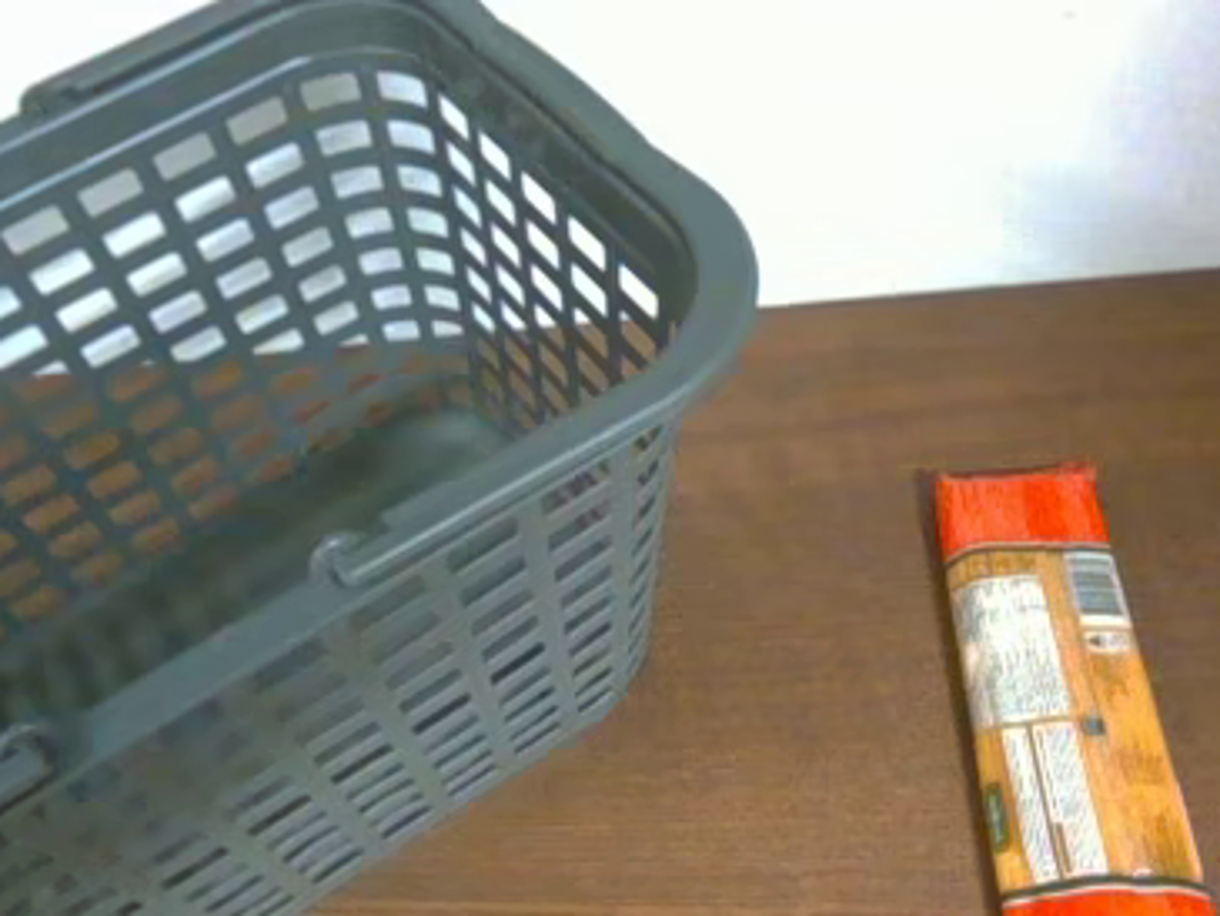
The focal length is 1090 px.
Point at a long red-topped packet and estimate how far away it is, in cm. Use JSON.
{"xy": [1077, 780], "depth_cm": 49.4}
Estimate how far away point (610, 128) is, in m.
0.39
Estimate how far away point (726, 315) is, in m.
0.33
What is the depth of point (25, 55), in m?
0.56
